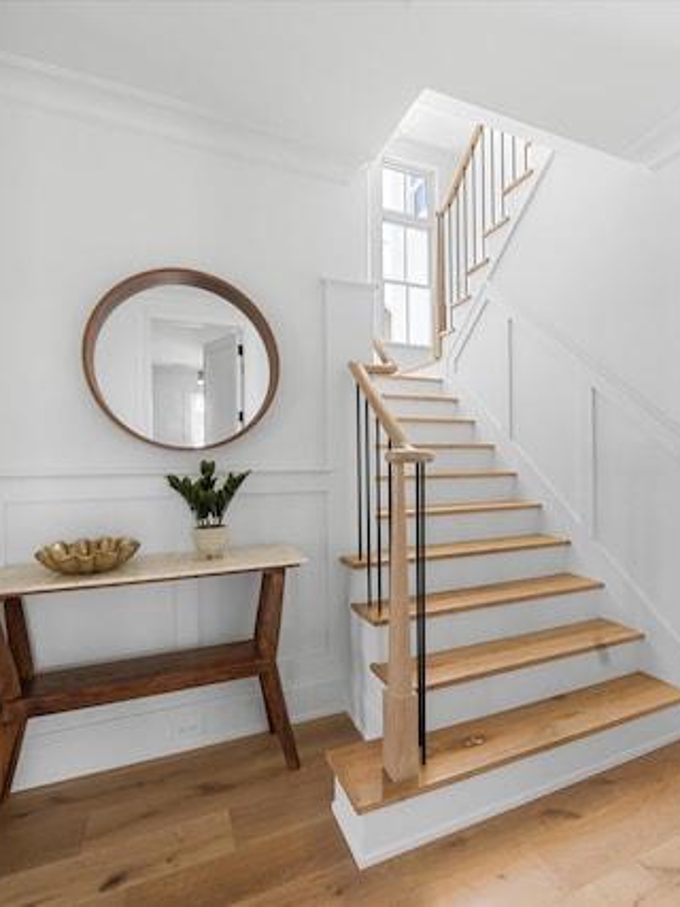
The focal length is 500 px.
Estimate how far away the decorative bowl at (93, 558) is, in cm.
164.1
